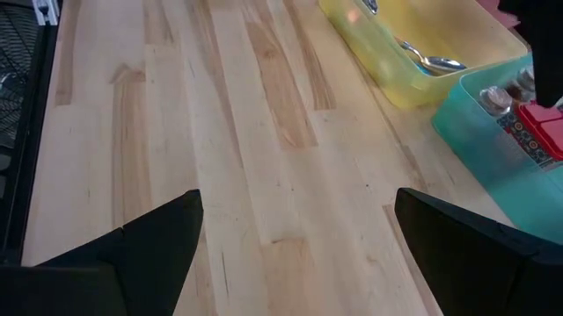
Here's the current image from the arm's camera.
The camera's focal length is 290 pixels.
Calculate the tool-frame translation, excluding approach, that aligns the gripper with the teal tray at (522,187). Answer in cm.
It's 24.7 cm to the right and 8.1 cm down in the gripper's frame.
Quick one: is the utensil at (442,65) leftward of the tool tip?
No.
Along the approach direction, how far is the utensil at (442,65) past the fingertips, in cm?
Approximately 32.2 cm.
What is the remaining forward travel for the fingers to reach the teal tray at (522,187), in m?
Approximately 0.175 m.
